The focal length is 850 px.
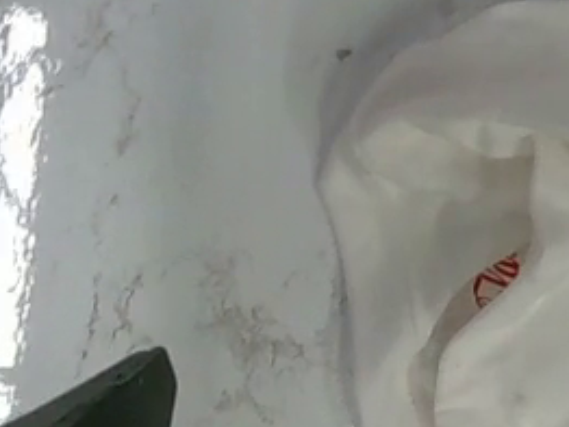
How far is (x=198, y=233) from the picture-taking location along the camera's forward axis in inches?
12.21

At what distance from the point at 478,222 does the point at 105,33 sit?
0.149 m

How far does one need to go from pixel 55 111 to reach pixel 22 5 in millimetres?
35

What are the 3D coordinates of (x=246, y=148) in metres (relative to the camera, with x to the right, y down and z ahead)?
(-0.013, -0.023, 0.307)

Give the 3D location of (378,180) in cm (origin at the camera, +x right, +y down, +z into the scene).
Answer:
(3.5, -1.2, 31.5)

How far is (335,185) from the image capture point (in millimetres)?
314

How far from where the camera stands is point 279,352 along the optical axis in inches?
12.70

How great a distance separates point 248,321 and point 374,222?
6.0cm

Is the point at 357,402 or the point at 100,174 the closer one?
the point at 100,174

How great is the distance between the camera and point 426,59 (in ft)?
0.960

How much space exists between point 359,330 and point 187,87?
110 mm

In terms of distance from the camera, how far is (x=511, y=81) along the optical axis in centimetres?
28.1

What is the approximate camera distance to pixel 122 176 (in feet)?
0.995

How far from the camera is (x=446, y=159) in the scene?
1.005 feet

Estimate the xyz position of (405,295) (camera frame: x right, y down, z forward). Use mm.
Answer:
(47, 32, 325)

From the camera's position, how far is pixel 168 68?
29.8 cm

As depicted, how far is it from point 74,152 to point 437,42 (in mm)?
129

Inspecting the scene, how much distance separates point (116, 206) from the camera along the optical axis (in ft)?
1.000

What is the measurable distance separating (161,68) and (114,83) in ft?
0.054

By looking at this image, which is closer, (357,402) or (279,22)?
(279,22)

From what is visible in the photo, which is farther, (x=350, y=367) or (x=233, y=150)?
(x=350, y=367)
